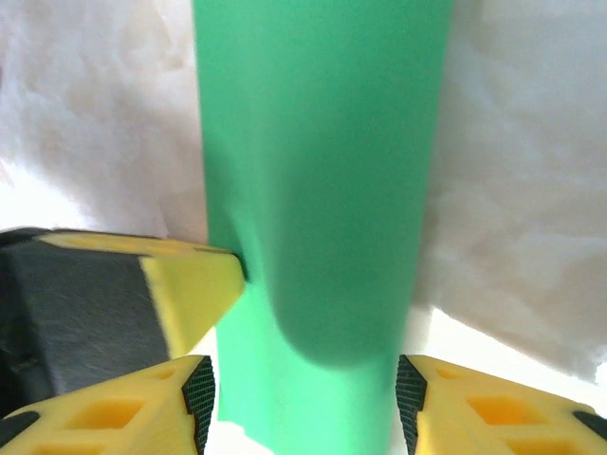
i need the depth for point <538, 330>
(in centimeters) I'd say 9.4 cm.
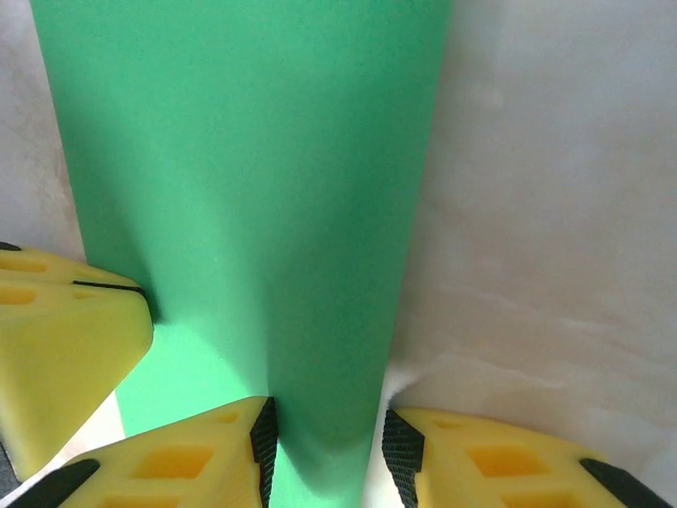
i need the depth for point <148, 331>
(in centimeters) I'd say 10.4 cm.
